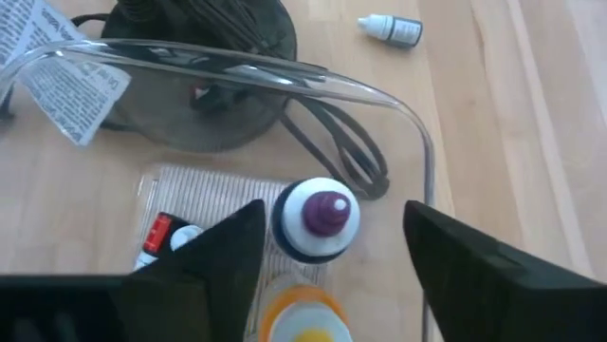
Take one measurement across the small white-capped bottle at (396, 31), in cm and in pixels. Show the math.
Actual size ≈ 4.8 cm
Edges: (358, 24), (420, 36)
Apparent size = √((420 - 358)² + (36 - 24)²) = 63 px
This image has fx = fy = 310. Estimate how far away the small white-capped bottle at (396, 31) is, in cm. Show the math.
Distance from the camera = focal length · actual size / apparent size = 310 · 4.8 / 63 = 23.6 cm
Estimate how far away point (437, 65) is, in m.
0.25
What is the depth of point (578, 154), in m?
0.24
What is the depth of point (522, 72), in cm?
25.3
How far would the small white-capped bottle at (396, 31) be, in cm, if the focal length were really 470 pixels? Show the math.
Distance from the camera = focal length · actual size / apparent size = 470 · 4.8 / 63 = 35.8 cm
